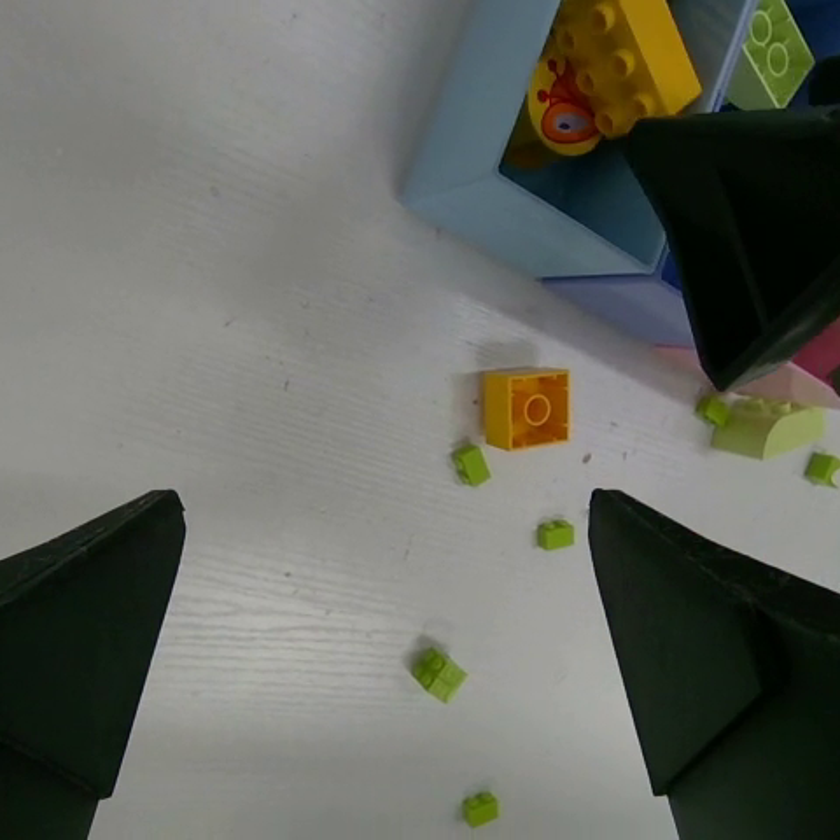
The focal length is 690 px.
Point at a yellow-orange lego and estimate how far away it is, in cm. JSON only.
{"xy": [525, 401], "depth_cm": 28.7}
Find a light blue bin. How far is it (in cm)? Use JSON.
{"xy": [545, 226], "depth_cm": 23.1}
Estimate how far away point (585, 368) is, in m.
0.32
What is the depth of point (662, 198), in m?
0.18
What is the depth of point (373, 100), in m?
0.26
